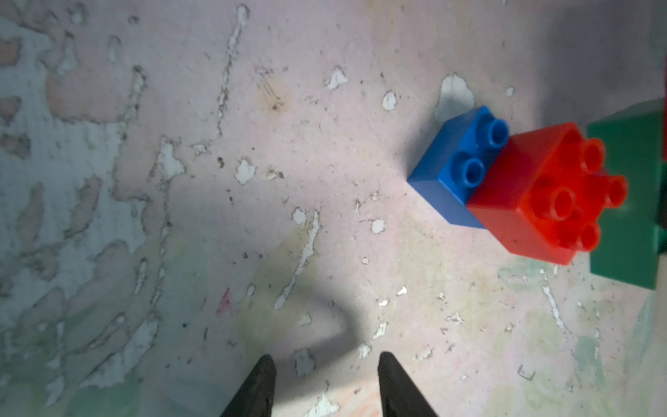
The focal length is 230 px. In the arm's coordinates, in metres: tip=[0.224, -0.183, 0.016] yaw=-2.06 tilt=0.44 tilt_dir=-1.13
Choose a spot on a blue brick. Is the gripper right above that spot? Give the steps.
Blue brick: pixel (471, 139)
Where the gripper would land: (323, 349)
Offset right in the image: about 0.050 m
Offset up in the image: about 0.079 m
Image right, in the arm's axes = (cos(yaw), sin(yaw)) = (cos(-2.06), sin(-2.06)) = (-0.470, -0.883)
Image up, in the arm's axes = (-sin(yaw), cos(yaw)) = (0.883, -0.470)
Move = offset right * image right + offset up * image up = 0.050 * (-0.470, -0.883) + 0.079 * (0.883, -0.470) = (0.046, -0.081) m
Goal = tip + move = (0.224, -0.183) + (0.046, -0.081) = (0.270, -0.264) m
Distance to move = sqrt(0.046^2 + (-0.081)^2) = 0.093 m
Lined up (within 0.02 m)? 0.093 >= 0.02, so no
